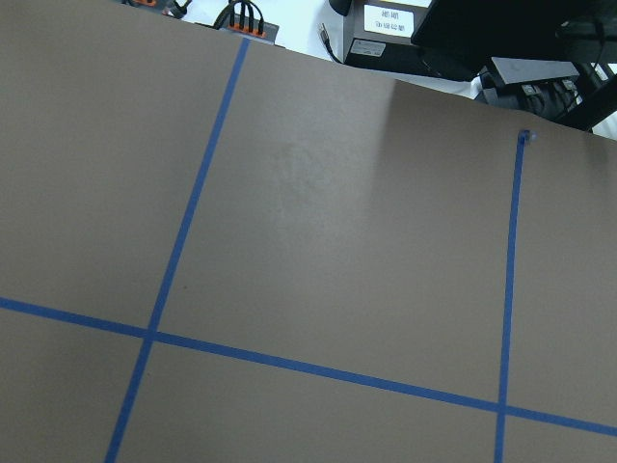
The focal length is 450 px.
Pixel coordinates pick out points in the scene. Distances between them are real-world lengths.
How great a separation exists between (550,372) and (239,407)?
0.366 meters

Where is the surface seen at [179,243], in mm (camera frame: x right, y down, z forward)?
(-147, 15, 504)

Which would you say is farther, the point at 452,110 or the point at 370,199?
the point at 452,110

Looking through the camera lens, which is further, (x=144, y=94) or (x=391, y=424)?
(x=144, y=94)

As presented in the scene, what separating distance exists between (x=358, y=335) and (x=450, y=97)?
35.5 cm

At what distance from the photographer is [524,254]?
1.873 feet

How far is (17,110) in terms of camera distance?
1.704ft

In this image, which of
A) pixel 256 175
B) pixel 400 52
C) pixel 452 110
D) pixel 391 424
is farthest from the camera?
pixel 400 52

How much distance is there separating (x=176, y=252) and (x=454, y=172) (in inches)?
14.42

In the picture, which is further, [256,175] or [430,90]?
[430,90]

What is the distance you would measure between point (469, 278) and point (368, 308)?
13.6 cm

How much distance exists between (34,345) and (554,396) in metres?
0.577

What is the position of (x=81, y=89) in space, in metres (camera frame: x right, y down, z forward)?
(-0.277, -0.171, 0.540)

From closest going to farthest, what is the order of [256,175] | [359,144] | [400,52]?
1. [256,175]
2. [359,144]
3. [400,52]

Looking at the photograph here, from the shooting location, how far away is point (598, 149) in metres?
0.638

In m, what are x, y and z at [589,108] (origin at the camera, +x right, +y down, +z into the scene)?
(0.398, -0.173, 0.632)

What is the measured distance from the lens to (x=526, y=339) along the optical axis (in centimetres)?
53.7

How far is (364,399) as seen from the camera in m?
0.487

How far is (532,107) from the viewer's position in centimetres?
70.5

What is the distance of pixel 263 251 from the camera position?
51.7cm

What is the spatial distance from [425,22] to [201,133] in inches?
12.61

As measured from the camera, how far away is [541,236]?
58.2 cm

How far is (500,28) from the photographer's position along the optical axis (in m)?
0.576
